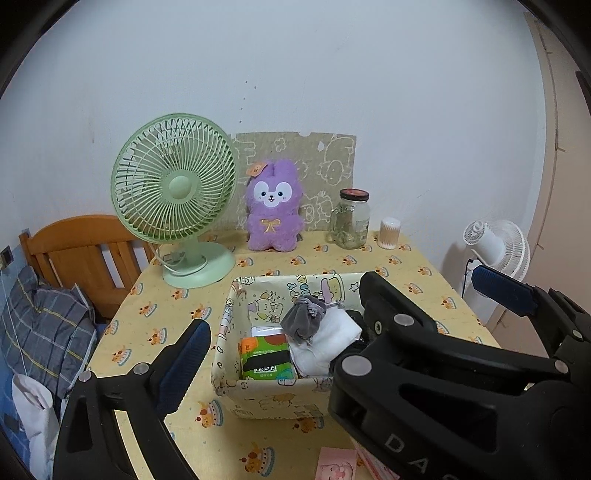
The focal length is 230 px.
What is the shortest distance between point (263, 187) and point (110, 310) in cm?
82.6

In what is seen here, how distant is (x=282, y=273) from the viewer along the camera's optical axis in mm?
474

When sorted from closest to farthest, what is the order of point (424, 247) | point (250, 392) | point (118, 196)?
point (250, 392) → point (118, 196) → point (424, 247)

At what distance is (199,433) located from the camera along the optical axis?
0.186 meters

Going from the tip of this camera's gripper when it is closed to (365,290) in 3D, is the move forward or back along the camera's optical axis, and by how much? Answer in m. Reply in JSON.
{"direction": "back", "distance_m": 0.020}

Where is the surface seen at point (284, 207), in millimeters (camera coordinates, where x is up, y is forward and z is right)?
(116, 519, -32)

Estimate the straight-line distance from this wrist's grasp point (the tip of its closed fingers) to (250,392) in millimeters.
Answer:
90

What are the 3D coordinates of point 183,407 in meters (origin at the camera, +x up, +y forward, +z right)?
(-0.188, 0.212, -0.144)

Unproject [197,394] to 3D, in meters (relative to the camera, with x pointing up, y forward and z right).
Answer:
(-0.175, 0.233, -0.129)

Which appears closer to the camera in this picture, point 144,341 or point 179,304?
point 144,341

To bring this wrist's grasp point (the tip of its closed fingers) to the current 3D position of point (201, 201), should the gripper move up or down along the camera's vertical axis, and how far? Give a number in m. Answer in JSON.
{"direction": "up", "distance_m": 0.124}

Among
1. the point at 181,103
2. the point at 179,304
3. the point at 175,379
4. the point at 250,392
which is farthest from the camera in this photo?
the point at 181,103

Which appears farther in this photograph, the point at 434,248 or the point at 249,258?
the point at 434,248

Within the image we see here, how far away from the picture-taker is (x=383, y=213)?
65.9 cm

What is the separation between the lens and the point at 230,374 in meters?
0.189

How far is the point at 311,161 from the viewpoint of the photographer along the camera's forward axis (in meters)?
0.565

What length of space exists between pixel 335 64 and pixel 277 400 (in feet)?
2.268

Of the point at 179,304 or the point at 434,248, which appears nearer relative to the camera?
the point at 179,304

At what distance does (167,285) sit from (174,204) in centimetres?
21.0

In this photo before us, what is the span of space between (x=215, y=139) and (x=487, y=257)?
824 mm

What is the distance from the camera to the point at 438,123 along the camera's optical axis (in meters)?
0.518

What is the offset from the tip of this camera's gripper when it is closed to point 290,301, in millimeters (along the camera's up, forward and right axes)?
(-25, 174, -10)

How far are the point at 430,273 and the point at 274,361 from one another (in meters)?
0.429

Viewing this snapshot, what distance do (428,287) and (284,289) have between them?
324mm

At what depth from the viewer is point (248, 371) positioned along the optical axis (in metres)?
0.214

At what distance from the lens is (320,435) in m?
0.196

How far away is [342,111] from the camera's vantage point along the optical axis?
0.500 metres
